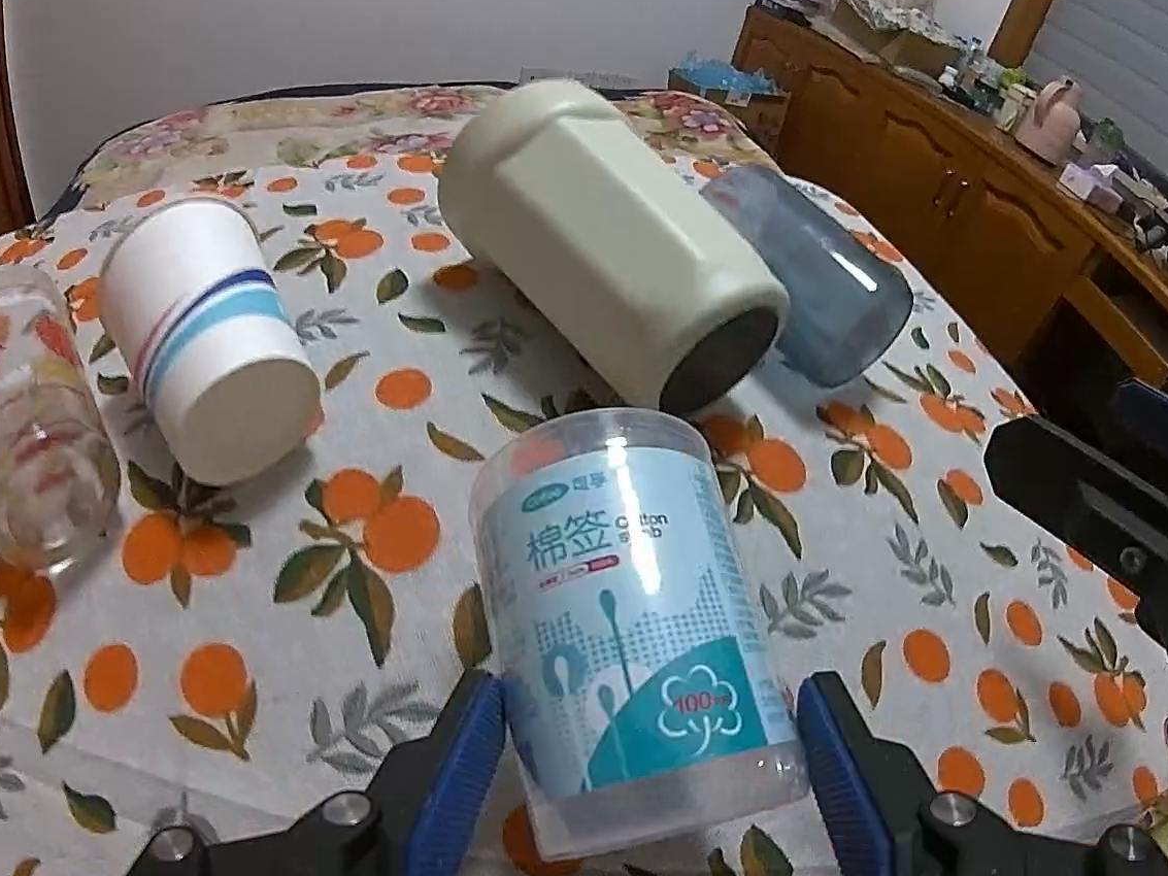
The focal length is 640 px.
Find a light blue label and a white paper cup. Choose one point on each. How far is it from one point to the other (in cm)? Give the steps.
Light blue label: pixel (630, 648), depth: about 10.4 cm
White paper cup: pixel (195, 318), depth: about 13.9 cm
Difference in the image plane: about 15.0 cm
Depth difference = 13.9 - 10.4 = 3.5 cm
Distance = sqrt(difference in the image plane^2 + depth difference^2) = sqrt(15.0^2 + 3.5^2) = 15.4 cm
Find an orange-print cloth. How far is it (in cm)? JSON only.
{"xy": [235, 663], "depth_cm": 14.3}
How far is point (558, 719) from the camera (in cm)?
10.3
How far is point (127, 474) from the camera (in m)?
0.161
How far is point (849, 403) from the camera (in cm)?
28.1
